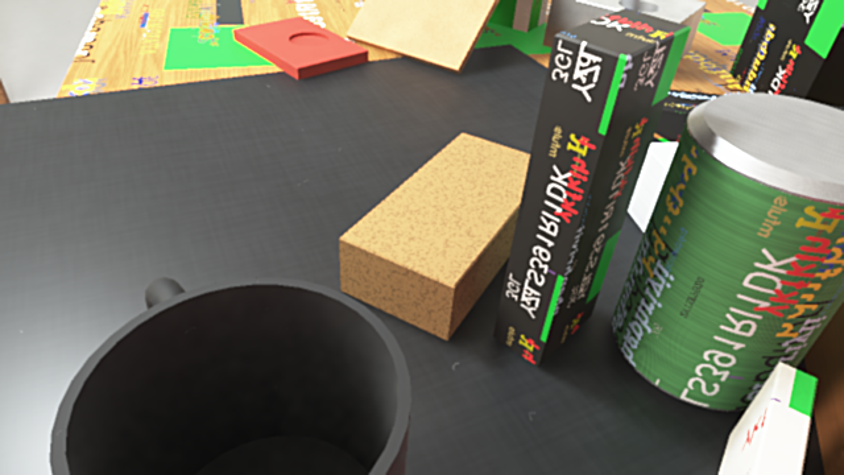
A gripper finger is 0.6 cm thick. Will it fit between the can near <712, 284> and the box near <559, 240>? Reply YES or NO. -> YES.
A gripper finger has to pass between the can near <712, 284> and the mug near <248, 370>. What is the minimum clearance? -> 11.8 cm.
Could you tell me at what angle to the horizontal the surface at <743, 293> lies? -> 90 deg.
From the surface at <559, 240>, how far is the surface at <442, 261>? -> 5.8 cm.
